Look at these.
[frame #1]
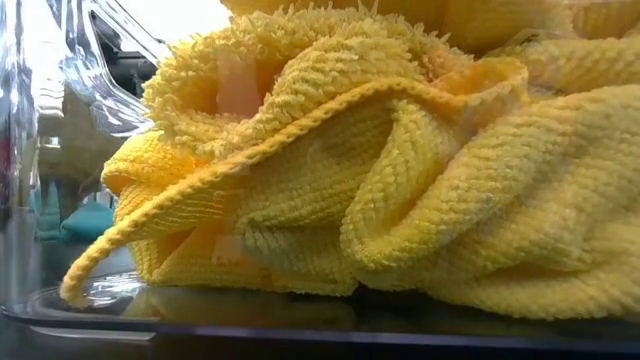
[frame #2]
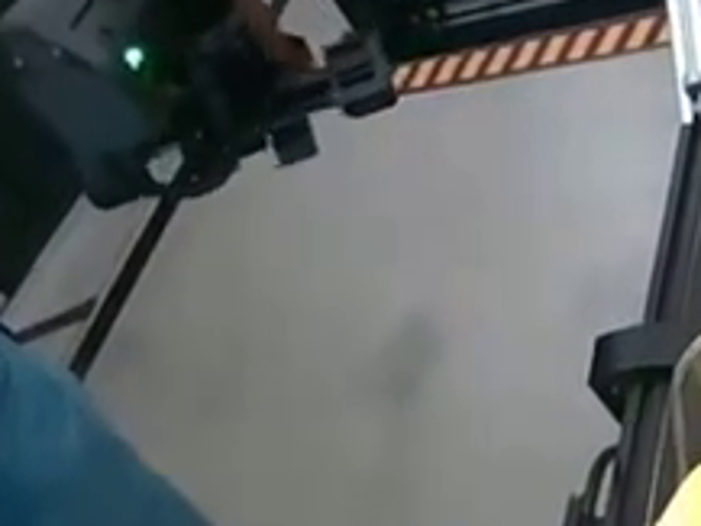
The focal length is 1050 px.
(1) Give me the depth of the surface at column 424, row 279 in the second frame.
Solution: Around 1.91 m.
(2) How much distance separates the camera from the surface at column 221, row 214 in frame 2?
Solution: Depth: 2.42 m.
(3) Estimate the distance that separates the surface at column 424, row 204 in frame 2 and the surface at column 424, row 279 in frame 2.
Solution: I get 0.20 m.
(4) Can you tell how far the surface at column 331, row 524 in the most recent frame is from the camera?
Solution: Depth: 1.66 m.
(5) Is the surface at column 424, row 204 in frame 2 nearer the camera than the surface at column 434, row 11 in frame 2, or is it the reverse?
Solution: The surface at column 434, row 11 in frame 2 is closest.
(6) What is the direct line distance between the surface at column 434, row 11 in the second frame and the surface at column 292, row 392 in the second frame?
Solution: Just about 1.25 m.
